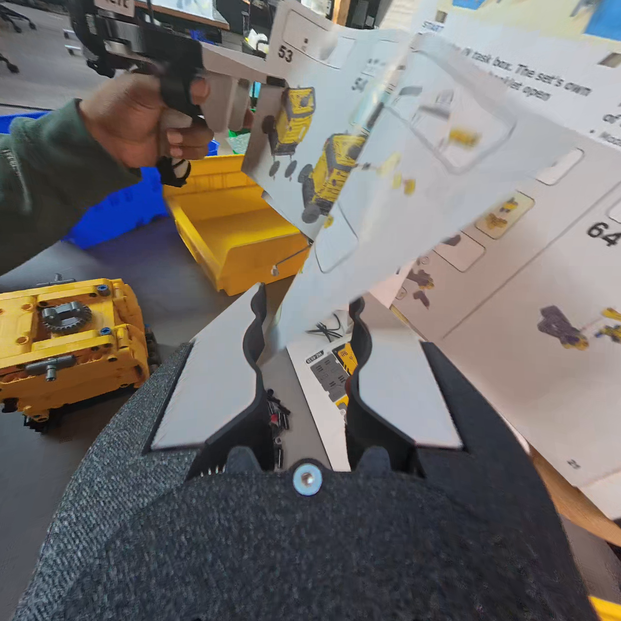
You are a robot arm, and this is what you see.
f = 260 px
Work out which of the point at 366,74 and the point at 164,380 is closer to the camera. point at 164,380
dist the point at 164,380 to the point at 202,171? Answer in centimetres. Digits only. 45.1
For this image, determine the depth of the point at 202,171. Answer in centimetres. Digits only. 42.8
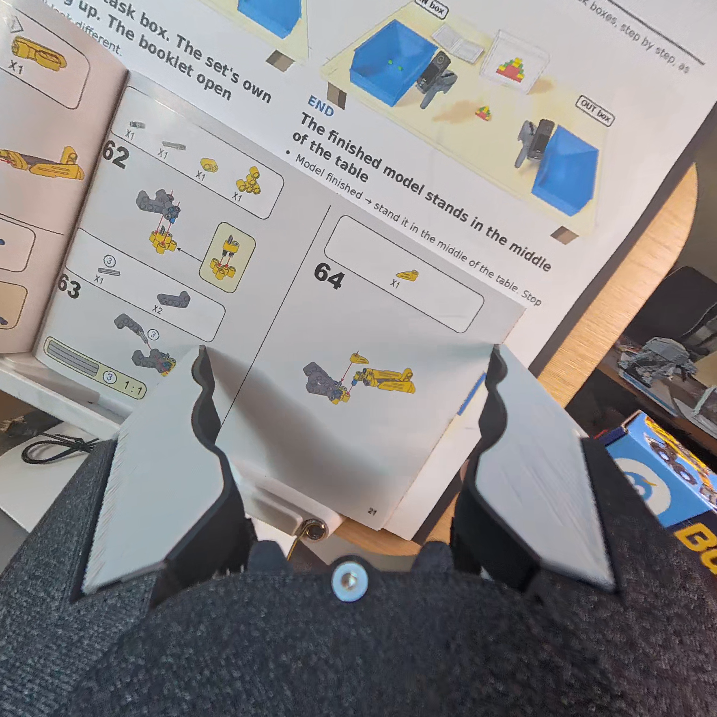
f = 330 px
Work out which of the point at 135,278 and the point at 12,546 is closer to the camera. point at 135,278
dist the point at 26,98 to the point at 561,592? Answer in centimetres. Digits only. 20.6
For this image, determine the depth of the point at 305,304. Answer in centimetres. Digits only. 13.3
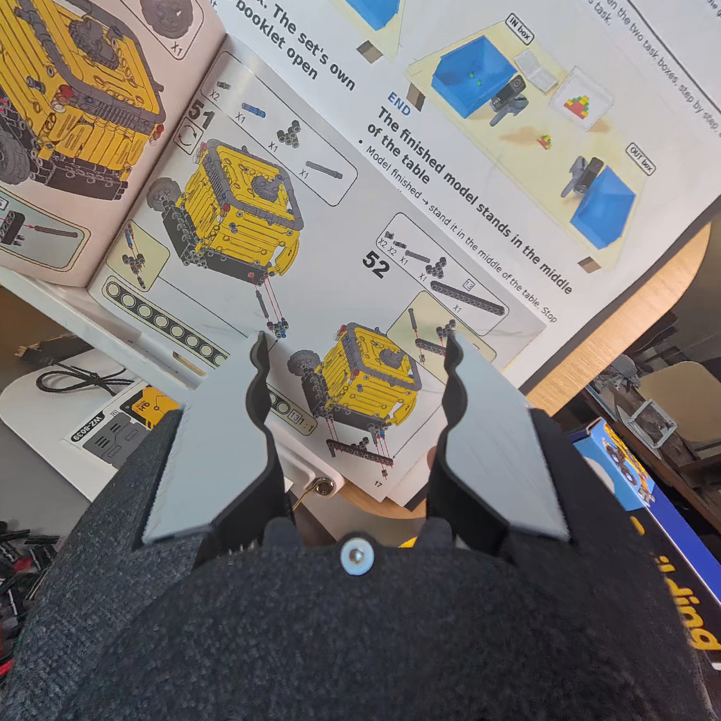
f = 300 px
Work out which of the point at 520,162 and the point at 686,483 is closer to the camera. point at 520,162
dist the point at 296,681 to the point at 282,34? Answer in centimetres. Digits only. 18.7
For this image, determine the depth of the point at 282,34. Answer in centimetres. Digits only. 11.8
